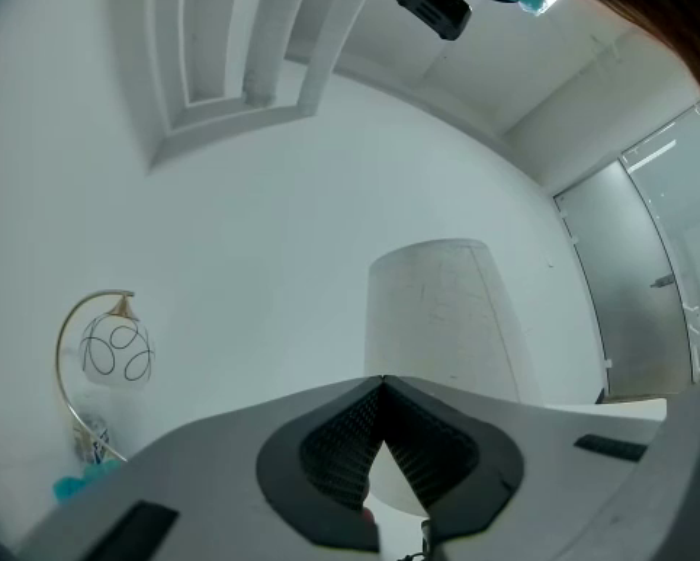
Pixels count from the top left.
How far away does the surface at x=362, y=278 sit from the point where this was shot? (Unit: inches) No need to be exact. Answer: 27 in
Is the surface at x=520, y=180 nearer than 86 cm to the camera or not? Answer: no
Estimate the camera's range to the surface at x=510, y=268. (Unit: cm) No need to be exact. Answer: 105 cm
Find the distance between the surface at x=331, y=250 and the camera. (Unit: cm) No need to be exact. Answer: 69 cm
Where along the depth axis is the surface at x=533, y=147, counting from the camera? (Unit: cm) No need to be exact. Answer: 195 cm
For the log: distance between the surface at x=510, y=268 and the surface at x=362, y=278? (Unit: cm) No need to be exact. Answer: 94 cm
